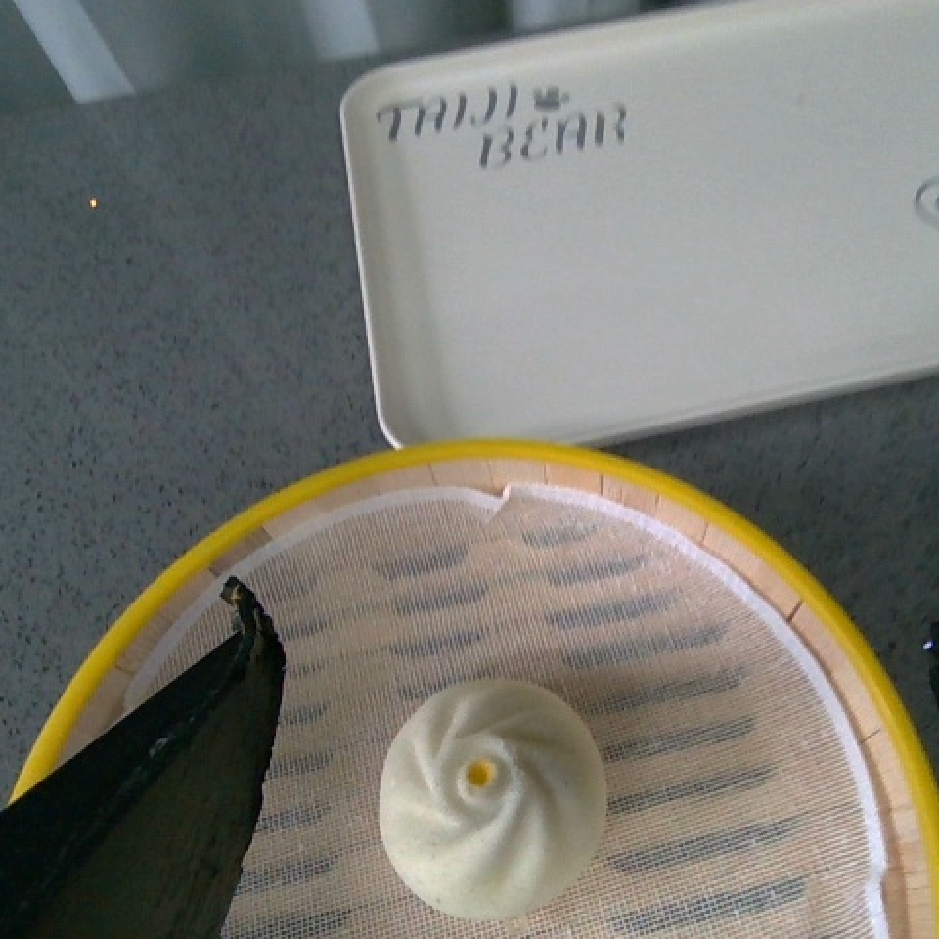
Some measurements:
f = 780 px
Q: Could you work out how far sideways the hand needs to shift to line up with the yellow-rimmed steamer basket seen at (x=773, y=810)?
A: right by 0.055 meters
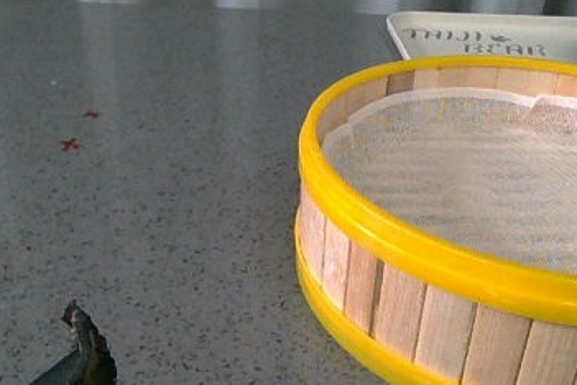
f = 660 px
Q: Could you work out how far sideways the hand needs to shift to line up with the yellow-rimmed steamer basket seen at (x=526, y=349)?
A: right by 0.056 meters
